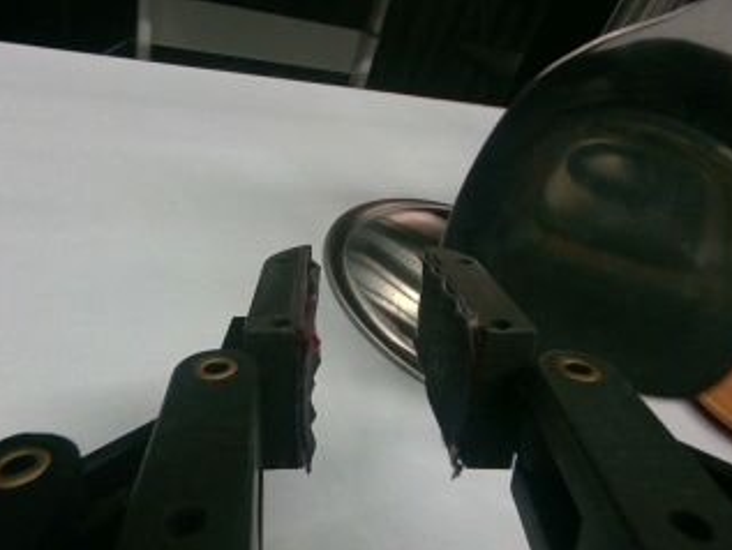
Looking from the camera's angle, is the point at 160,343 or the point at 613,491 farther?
the point at 160,343

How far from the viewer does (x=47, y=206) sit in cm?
18.6

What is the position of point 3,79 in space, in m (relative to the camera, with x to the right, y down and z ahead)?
(-0.199, -0.108, 0.255)

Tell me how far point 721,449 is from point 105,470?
0.217 metres

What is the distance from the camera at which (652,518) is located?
0.051 meters

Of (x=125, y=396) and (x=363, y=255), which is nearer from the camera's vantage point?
(x=125, y=396)

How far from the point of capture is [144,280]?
0.566 ft

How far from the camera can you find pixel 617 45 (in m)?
0.161

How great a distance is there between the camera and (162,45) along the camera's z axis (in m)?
1.441

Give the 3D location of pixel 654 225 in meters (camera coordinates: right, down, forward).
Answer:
(0.094, -0.016, 0.173)

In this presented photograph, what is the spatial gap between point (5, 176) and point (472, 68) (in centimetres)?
177.5

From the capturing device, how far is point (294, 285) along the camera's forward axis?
8.4 cm

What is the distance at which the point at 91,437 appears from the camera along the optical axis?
0.403 feet

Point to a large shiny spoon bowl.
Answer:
(640, 218)

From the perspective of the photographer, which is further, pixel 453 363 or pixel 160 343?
pixel 160 343

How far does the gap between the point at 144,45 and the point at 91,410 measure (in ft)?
5.022

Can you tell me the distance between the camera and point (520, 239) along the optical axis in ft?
0.578

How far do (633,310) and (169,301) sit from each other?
158 mm
